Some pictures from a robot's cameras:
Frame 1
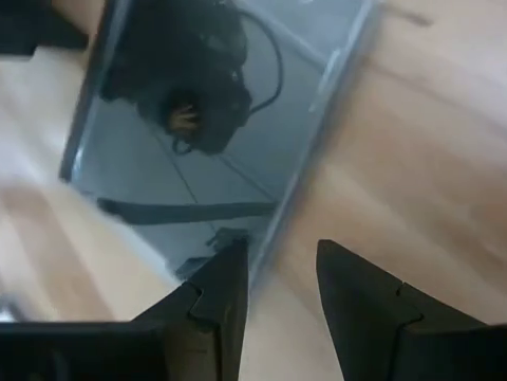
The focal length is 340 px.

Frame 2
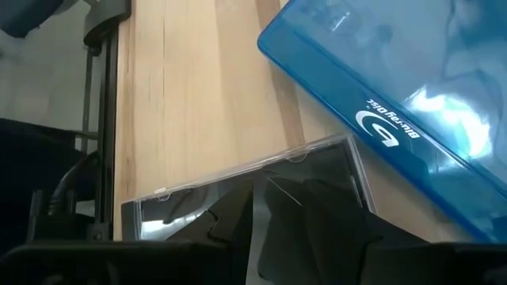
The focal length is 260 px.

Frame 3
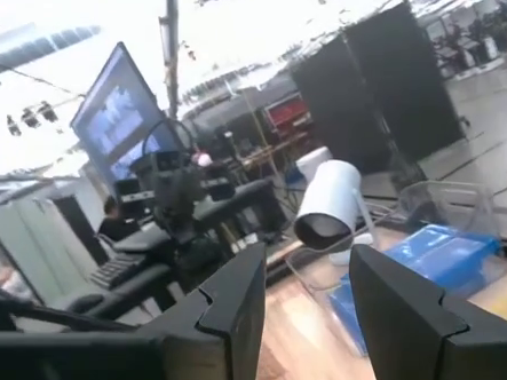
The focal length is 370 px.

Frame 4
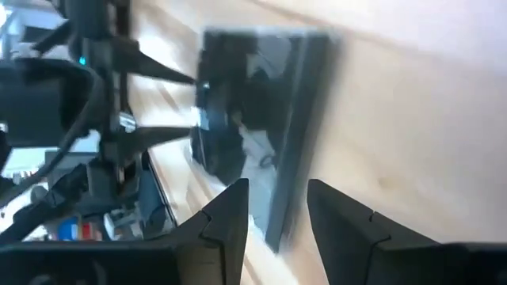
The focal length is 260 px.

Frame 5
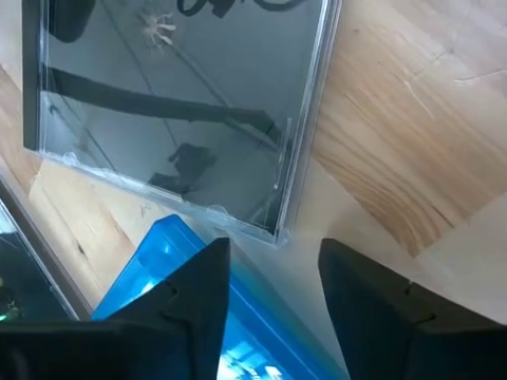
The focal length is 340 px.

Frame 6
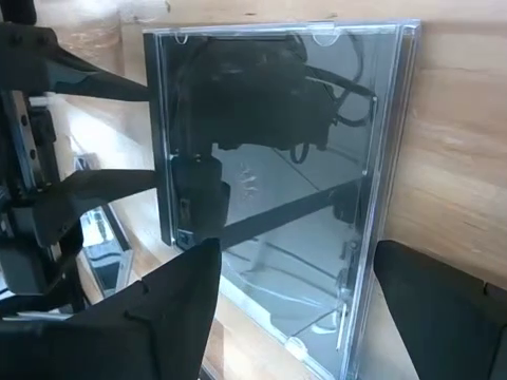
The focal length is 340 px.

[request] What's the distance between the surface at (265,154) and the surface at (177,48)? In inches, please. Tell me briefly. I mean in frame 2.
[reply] Estimated: 3.9 inches.
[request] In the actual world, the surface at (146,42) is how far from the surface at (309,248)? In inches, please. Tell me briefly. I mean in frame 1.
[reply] Best guess: 5.2 inches.
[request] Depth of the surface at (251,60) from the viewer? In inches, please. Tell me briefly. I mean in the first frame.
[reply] Estimated at 5.4 inches.
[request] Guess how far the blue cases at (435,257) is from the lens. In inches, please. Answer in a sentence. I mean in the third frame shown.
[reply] The blue cases at (435,257) sit about 18.3 inches away.
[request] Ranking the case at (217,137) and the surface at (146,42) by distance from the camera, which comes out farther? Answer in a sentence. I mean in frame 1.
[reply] That would be the surface at (146,42).
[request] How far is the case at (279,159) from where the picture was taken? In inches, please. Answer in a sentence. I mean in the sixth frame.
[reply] I'd estimate 5.4 inches.
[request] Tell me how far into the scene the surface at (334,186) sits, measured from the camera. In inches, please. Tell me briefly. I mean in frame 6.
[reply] 4.7 inches, roughly.
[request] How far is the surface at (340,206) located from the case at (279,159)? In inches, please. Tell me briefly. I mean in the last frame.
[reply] Best guess: 1.3 inches.
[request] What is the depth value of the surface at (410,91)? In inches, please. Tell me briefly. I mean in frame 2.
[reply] About 3.6 inches from the camera.
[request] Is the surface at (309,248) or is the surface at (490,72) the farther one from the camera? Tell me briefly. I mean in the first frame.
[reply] Probably the surface at (309,248).
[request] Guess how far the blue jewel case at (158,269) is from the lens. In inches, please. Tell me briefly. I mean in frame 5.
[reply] Roughly 5.4 inches from the viewpoint.
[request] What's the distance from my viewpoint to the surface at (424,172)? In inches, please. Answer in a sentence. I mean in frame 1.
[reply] The depth is 4.0 inches.
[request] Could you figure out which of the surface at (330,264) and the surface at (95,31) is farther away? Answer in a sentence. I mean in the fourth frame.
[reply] I think the surface at (95,31).
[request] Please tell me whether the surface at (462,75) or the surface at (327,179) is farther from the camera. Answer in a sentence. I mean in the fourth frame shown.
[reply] The surface at (327,179) is the more distant one.
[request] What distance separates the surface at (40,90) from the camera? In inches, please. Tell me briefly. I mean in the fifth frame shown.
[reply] About 6.7 inches.
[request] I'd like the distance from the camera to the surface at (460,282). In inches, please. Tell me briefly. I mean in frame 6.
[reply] Depth: 2.8 inches.
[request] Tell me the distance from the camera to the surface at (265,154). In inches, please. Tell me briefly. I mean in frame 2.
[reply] 4.9 inches.
